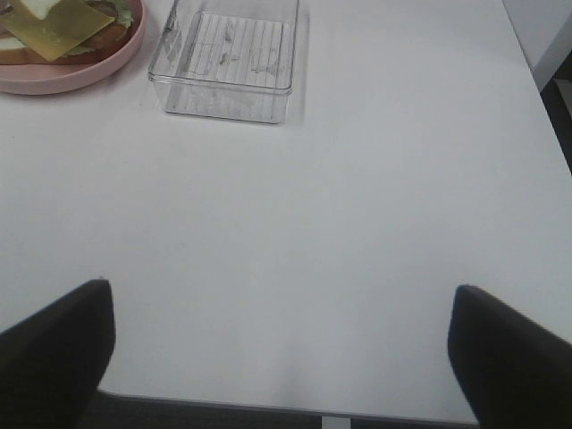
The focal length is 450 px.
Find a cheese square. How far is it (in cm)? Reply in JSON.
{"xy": [70, 22], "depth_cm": 45.8}
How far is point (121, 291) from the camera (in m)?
0.34
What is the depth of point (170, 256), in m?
0.35
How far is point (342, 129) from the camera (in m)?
0.45
